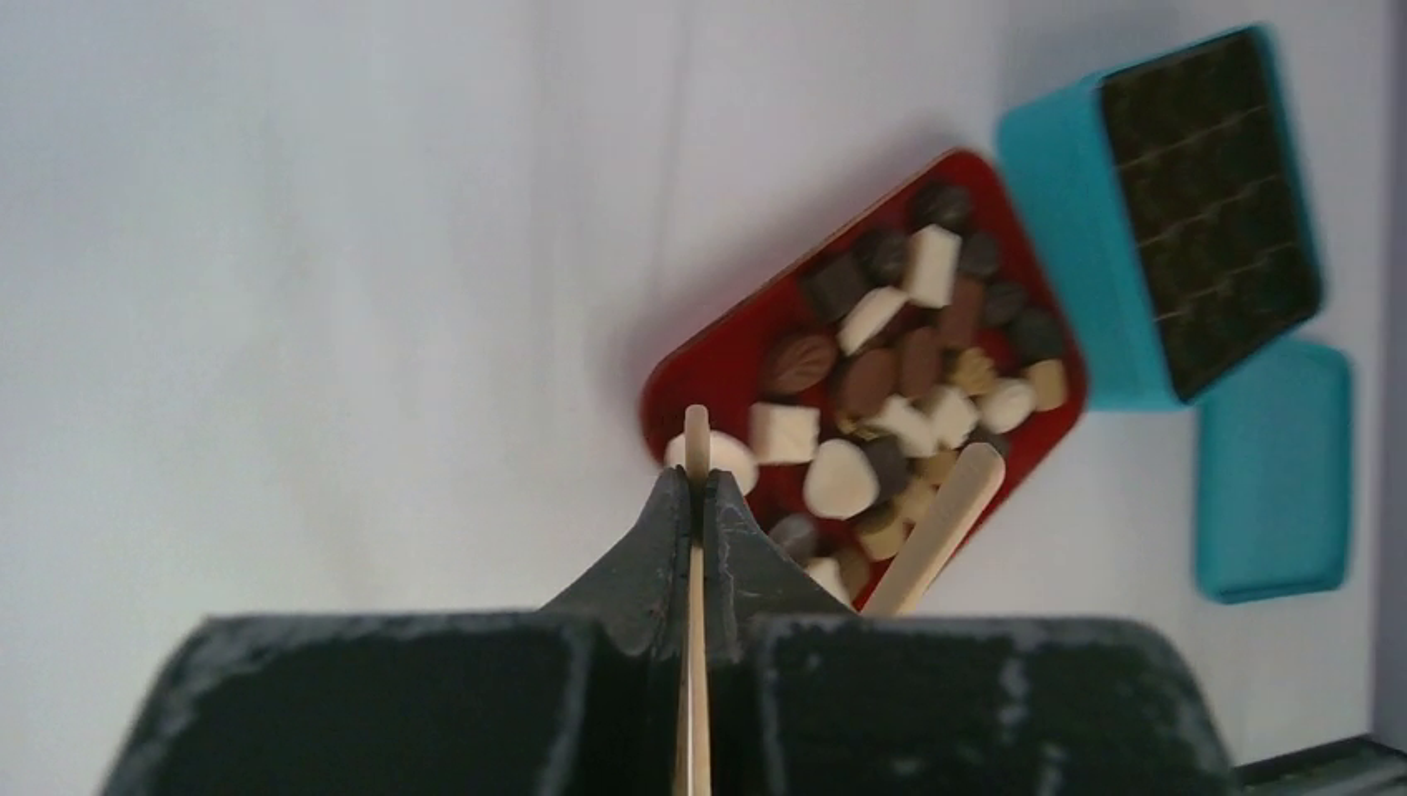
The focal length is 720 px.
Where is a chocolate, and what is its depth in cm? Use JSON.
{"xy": [798, 364], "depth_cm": 31.8}
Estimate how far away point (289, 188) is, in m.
0.244
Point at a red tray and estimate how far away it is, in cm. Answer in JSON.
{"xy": [705, 373], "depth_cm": 31.0}
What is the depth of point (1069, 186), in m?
0.366
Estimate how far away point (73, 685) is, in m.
0.218
